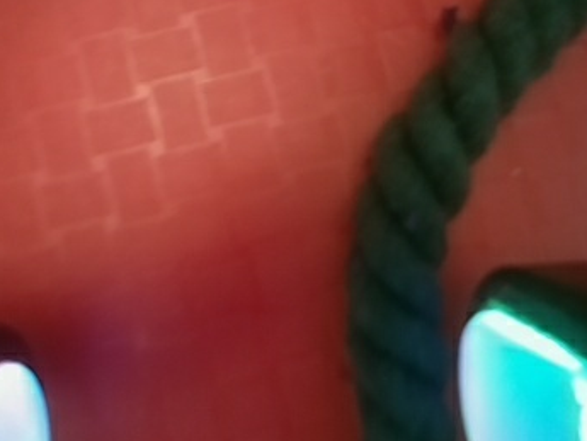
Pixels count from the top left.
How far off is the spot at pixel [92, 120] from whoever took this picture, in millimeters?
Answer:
about 77mm
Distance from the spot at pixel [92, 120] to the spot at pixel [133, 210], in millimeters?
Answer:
about 14mm
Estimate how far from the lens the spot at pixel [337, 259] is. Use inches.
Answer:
about 3.2in
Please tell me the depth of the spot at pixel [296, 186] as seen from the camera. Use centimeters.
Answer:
about 8.1cm
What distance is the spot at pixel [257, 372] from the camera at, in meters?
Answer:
about 0.081m
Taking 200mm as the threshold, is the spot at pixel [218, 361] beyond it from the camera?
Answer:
no
